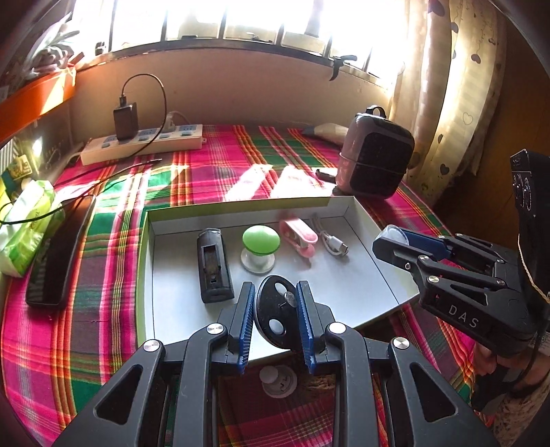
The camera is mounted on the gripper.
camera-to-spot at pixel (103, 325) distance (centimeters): 12
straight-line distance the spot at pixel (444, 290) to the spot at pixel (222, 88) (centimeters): 54
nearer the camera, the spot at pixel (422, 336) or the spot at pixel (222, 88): spot at pixel (422, 336)
